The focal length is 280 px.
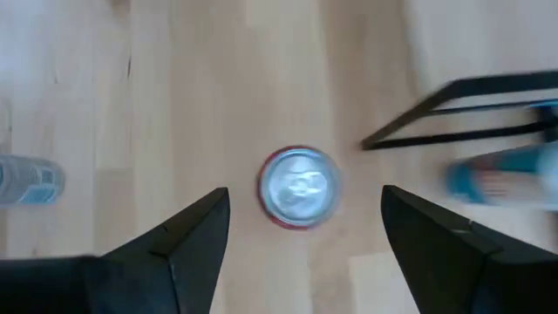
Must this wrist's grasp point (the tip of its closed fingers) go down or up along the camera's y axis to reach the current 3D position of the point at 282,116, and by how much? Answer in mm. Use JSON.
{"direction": "up", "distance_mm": 66}

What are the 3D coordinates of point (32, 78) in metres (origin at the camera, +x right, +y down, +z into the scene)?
(-0.297, -0.095, 0.340)

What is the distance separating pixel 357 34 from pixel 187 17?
216 millimetres

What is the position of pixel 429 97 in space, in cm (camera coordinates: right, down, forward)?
(9.6, -3.8, 17.9)

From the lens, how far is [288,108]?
1.113 feet

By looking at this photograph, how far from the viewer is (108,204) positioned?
0.319 m

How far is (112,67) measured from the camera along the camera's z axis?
0.343 m

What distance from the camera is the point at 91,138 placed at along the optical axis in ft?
1.082

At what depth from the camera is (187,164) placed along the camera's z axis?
32.7 cm

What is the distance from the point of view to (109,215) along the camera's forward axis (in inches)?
12.50

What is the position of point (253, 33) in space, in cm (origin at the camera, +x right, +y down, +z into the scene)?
(-3.1, -15.3, 35.3)

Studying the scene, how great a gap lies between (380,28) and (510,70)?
171mm

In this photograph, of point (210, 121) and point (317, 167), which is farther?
point (210, 121)

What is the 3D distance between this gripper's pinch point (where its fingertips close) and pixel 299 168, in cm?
10.1

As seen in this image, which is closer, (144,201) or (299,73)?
(144,201)

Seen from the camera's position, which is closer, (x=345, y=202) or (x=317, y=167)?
(x=317, y=167)

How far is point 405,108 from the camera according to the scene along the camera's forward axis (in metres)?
0.343

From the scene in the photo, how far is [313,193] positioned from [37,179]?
11.01 inches

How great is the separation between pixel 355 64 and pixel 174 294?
0.342 metres

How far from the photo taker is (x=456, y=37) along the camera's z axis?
1.180ft

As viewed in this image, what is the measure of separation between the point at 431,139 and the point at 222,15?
11.74 inches

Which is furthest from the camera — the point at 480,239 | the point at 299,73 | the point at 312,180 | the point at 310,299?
the point at 299,73

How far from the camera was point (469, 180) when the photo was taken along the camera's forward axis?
27.6 centimetres

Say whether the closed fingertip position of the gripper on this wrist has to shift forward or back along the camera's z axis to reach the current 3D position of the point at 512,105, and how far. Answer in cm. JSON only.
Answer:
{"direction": "forward", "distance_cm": 8.6}

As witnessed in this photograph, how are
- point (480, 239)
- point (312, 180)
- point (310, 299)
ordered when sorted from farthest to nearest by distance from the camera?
1. point (310, 299)
2. point (312, 180)
3. point (480, 239)

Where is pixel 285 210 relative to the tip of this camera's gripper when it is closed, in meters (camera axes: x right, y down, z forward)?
(-0.005, 0.020, 0.095)

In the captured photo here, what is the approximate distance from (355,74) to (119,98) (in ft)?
0.942
